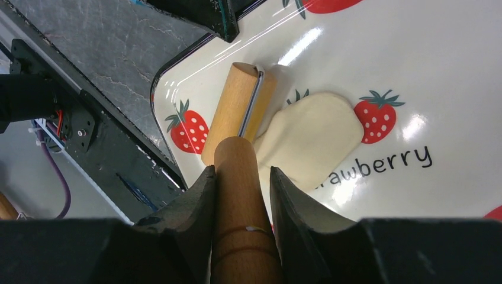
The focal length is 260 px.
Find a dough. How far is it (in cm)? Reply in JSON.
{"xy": [314, 133], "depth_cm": 21.7}
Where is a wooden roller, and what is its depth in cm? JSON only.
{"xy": [243, 74], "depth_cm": 19.1}
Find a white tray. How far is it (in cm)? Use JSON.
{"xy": [415, 47], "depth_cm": 17.5}
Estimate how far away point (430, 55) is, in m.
0.173
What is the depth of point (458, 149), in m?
0.179
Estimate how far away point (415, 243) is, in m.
0.032
